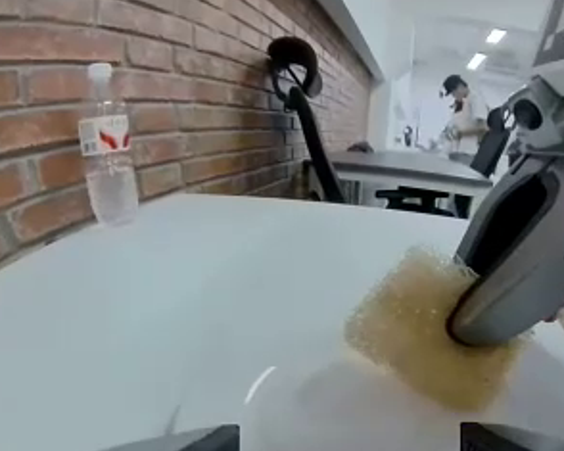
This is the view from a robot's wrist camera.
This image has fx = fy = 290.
**Locate a sponge and estimate the distance from the camera (mm).**
x=419, y=329, 116 mm

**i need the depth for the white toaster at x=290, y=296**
No white toaster in view.

**Report the point-to-point distance between the point at x=181, y=229 and the point at x=321, y=340.**
290 mm.

**I need to know which is nearer the camera, the bottle or the point at x=509, y=261.**
The point at x=509, y=261.

